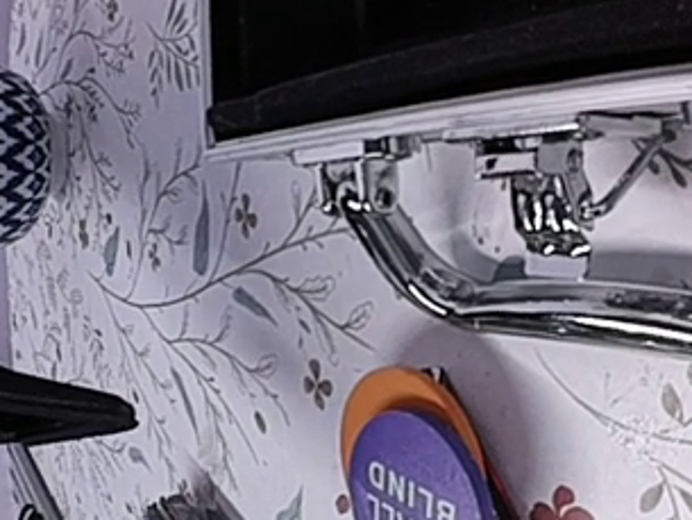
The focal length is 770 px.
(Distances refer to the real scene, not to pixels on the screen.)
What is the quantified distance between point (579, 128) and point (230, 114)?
92 mm

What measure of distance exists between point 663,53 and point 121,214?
0.995 feet

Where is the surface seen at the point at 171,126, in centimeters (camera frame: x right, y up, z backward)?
(-6.8, 5.3, -29.7)

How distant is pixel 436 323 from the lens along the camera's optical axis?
179mm

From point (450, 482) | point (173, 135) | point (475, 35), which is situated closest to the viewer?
point (475, 35)

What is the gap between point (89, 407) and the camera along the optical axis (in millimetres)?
202

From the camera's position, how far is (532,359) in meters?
0.155

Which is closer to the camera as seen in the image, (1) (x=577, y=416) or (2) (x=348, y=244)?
(1) (x=577, y=416)

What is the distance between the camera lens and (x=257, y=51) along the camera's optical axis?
0.190 meters

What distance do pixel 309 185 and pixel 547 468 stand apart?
10.6 centimetres

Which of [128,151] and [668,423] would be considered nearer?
[668,423]

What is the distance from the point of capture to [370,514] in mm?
175

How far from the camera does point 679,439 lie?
126mm

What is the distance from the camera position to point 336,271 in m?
0.212

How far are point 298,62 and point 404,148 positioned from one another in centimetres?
5.4

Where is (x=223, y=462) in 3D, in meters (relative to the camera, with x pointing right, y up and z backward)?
(-0.047, -0.076, -0.285)

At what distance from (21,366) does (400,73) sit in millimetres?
577

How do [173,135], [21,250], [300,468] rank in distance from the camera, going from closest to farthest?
1. [300,468]
2. [173,135]
3. [21,250]

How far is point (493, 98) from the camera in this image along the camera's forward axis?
0.114m

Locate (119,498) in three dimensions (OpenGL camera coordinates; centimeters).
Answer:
(-12.9, -13.3, -41.0)

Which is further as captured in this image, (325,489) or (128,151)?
(128,151)

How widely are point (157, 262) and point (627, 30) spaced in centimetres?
26.2

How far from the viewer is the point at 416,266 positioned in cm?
16.3
